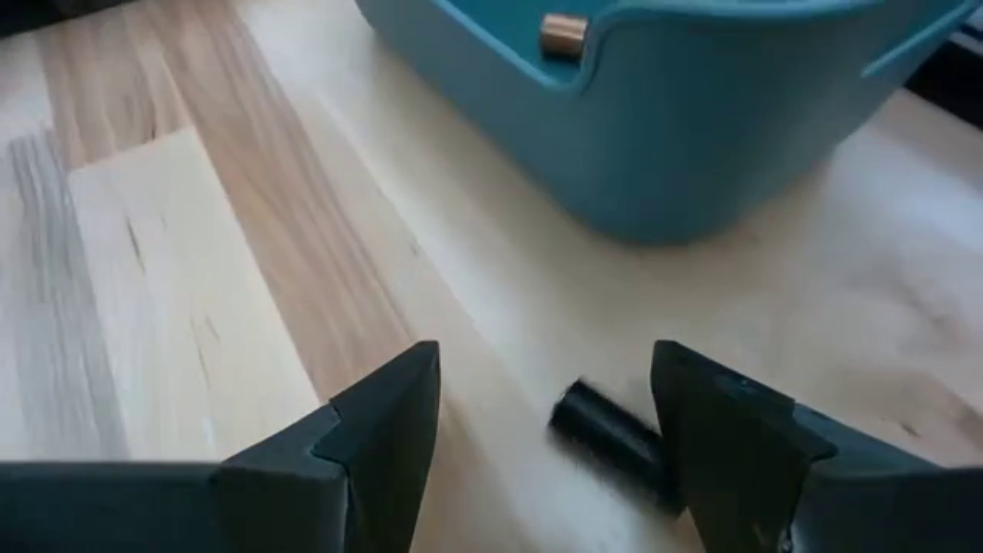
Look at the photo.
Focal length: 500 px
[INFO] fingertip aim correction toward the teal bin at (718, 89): right 2.8 centimetres, up 5.6 centimetres
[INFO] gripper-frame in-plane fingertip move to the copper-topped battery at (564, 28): right 1.4 centimetres, up 7.8 centimetres
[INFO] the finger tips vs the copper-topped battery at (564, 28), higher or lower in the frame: lower
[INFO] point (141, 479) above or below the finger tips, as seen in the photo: below
